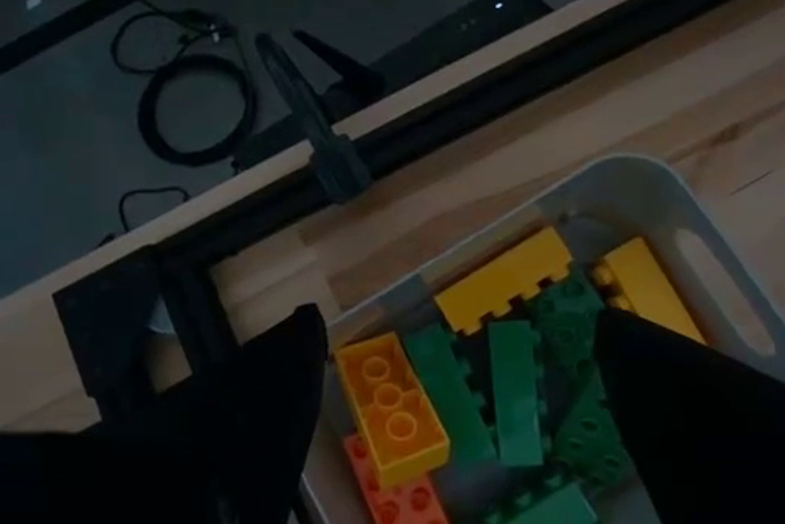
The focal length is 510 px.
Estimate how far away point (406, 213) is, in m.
0.279
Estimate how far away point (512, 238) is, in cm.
23.3
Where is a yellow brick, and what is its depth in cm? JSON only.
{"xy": [502, 277], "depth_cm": 23.3}
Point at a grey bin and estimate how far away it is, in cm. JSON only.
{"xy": [735, 280], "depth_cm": 18.5}
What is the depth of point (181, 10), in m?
1.299
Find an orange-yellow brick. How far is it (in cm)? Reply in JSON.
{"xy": [389, 406], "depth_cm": 22.2}
